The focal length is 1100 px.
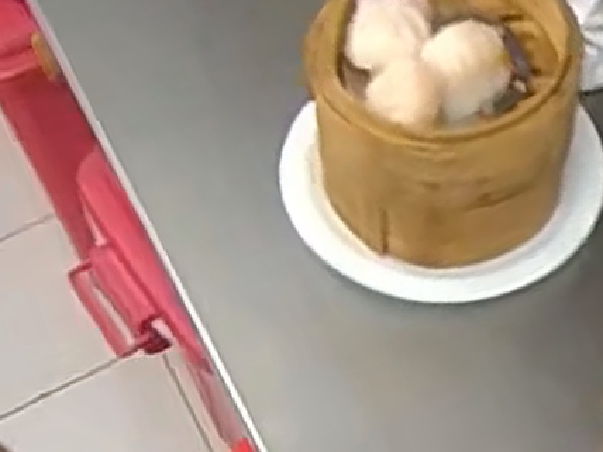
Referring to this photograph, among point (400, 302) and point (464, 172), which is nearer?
point (464, 172)

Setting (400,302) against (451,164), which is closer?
(451,164)

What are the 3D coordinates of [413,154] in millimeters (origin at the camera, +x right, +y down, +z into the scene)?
(57, -37, 555)

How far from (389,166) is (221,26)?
0.923 feet

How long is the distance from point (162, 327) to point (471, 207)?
1.646ft

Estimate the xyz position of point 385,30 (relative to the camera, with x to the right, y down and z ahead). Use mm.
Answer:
(45, -105, 581)

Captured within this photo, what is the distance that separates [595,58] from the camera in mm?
699

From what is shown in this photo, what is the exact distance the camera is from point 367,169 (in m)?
0.589

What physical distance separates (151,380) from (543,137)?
105.3 cm

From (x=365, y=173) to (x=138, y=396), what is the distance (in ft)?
3.303

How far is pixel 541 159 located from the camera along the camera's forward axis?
1.878 feet

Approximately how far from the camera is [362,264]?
0.631 m

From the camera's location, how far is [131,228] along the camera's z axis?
3.432 ft

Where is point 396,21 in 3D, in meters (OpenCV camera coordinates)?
(0.051, -0.110, 0.586)

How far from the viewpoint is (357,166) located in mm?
590

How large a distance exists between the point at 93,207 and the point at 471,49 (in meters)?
0.580

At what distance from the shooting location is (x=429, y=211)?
0.594 metres

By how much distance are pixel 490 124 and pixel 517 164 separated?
0.085 ft

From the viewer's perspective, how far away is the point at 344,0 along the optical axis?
1.983ft

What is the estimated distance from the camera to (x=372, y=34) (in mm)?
582

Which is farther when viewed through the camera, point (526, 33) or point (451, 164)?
point (526, 33)
